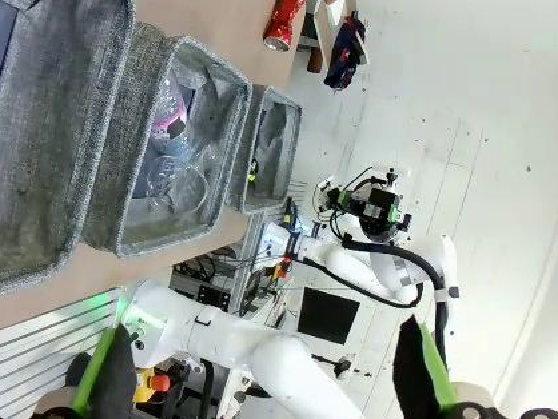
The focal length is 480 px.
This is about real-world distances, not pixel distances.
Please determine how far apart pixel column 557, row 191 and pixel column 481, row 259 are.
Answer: My estimate is 0.90 m.
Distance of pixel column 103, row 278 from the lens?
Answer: About 0.57 m.
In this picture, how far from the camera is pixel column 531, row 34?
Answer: It's 3.13 m away.
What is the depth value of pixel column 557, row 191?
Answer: It's 3.68 m away.
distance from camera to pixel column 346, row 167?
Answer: Roughly 4.03 m from the viewpoint.
